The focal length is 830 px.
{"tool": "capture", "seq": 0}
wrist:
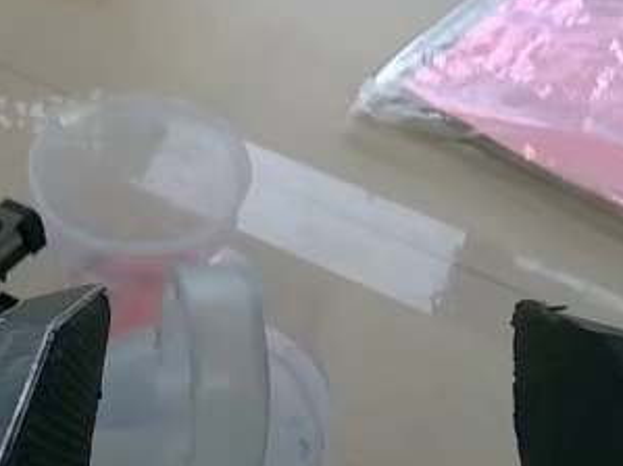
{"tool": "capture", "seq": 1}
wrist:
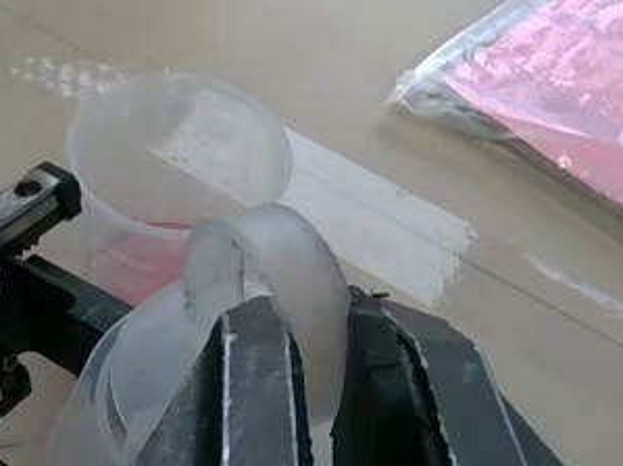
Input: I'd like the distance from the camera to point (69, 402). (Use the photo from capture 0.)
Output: 79 mm
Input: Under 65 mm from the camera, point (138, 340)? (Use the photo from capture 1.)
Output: no
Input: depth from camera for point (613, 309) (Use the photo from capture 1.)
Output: 355 mm
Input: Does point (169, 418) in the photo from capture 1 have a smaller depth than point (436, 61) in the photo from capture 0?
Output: yes
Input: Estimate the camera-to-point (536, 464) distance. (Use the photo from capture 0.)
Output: 94 mm
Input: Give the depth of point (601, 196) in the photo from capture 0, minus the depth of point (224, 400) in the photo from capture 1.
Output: 317 mm
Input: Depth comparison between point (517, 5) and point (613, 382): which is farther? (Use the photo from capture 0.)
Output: point (517, 5)
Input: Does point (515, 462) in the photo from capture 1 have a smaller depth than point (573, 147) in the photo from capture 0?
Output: yes
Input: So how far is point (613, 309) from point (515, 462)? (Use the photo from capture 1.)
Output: 306 mm
